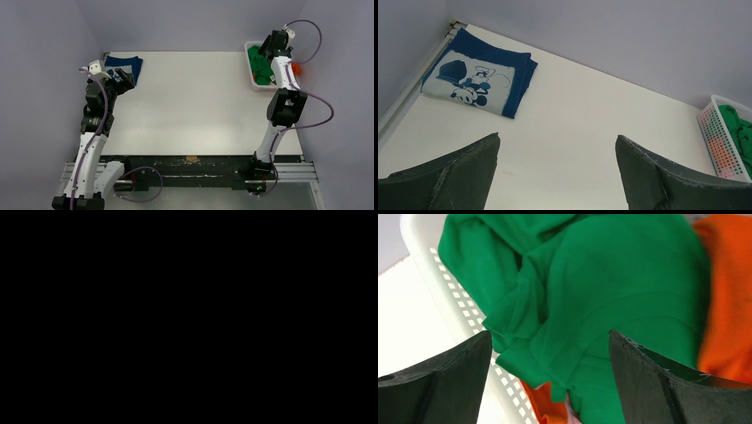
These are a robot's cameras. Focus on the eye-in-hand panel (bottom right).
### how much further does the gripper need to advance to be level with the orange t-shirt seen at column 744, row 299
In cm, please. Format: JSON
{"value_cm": 2.5}

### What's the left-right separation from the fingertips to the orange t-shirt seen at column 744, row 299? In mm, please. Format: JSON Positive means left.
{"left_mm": -132}

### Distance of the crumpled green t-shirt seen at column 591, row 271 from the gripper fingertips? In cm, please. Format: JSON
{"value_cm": 7.3}

